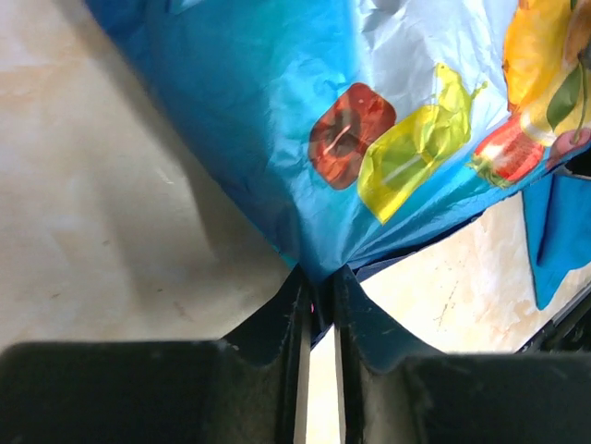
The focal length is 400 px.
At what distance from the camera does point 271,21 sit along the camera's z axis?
9.5cm

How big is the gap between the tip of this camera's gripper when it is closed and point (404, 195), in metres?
0.046

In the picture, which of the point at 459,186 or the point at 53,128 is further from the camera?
the point at 459,186

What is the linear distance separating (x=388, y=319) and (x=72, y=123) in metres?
0.090

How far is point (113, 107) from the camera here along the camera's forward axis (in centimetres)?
10.6

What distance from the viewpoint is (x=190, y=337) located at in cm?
13.7

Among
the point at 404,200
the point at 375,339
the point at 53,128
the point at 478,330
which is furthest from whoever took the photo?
the point at 478,330

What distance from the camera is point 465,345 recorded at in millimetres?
257

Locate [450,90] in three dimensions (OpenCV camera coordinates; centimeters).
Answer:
(4.5, -3.8, 11.2)

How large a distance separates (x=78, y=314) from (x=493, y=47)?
142mm

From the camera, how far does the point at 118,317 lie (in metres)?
0.121

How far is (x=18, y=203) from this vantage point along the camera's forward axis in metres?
0.100

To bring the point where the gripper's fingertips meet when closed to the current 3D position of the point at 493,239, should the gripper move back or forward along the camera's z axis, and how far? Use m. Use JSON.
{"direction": "forward", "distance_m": 0.093}

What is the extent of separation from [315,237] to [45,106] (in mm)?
75

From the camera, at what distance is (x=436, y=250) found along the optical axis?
208mm

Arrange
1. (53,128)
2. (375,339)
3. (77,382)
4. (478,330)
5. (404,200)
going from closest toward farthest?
(77,382) < (375,339) < (53,128) < (404,200) < (478,330)

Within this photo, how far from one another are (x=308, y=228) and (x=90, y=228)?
59mm

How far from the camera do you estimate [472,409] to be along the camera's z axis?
31mm

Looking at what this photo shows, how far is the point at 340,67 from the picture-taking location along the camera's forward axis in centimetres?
10.2

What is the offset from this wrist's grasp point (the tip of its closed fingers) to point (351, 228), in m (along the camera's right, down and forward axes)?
(0.007, -0.017, -0.030)

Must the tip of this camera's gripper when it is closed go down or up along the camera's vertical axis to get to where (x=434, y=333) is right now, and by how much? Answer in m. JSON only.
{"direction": "down", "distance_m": 0.046}

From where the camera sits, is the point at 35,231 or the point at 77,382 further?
the point at 35,231

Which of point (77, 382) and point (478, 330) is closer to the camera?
point (77, 382)

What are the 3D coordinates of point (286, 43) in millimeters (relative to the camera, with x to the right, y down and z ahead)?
(-2, -44, 97)

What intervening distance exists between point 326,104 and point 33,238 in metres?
0.081

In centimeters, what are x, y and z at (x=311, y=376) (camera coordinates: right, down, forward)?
(0.7, 6.8, 17.7)

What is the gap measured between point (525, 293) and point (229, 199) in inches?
10.33
